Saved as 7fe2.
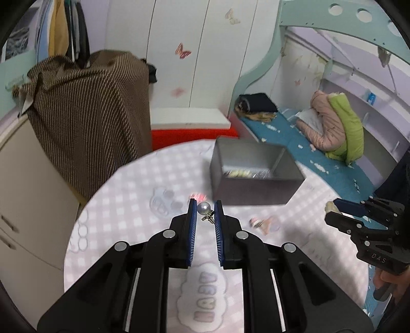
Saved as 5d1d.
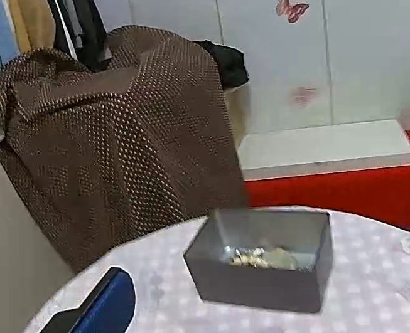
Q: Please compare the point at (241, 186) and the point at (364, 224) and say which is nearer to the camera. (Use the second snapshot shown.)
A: the point at (364, 224)
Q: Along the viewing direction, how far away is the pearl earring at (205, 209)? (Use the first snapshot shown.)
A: about 5 in
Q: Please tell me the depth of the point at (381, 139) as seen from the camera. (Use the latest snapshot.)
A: about 51 in
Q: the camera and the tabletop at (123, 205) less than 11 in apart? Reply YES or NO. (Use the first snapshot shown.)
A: YES
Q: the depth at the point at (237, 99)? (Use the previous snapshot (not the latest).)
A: about 51 in
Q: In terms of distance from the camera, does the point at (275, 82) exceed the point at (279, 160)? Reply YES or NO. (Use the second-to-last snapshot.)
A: YES
